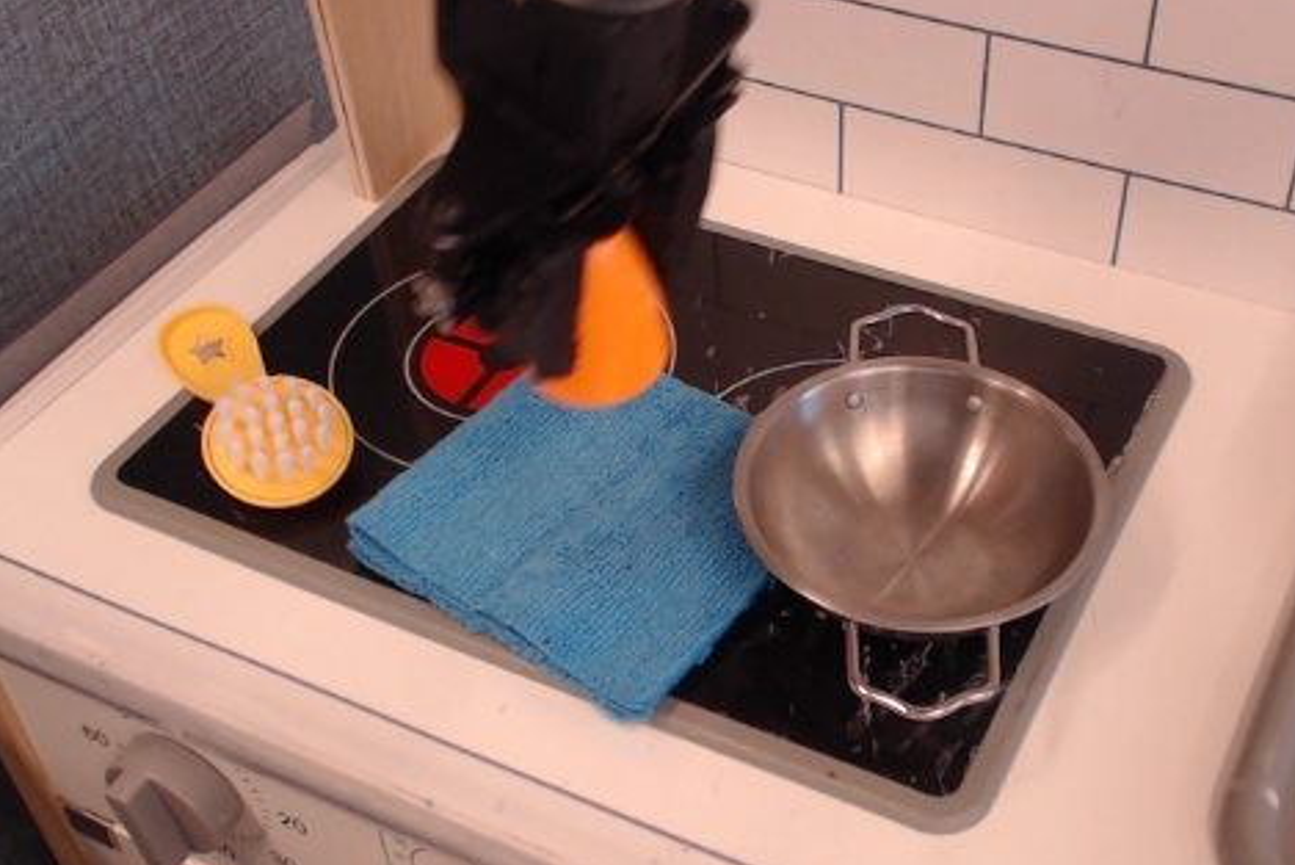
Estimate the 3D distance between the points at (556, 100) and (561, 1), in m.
0.03
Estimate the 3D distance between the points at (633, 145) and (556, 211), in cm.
2.3
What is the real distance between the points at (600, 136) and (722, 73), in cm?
6.2
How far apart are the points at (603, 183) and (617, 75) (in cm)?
4.2
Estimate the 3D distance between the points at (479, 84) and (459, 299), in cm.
4.7
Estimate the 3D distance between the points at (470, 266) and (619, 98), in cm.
4.7
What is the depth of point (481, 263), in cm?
35.6
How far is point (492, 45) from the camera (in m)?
0.35
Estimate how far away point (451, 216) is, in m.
0.34
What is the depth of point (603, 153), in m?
0.36
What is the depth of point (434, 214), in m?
0.34
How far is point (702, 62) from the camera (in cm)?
37.7
